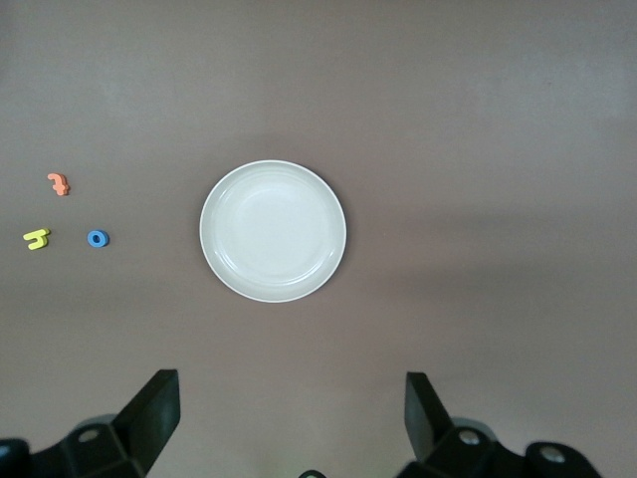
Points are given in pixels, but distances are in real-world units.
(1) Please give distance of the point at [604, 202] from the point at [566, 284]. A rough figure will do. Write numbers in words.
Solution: one hundred twenty-seven millimetres
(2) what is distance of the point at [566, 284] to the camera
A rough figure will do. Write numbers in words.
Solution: five hundred sixty-seven millimetres
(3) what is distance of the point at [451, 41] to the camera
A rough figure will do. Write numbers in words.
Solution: four hundred eighty-six millimetres
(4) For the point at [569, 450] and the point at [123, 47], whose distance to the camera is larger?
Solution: the point at [123, 47]
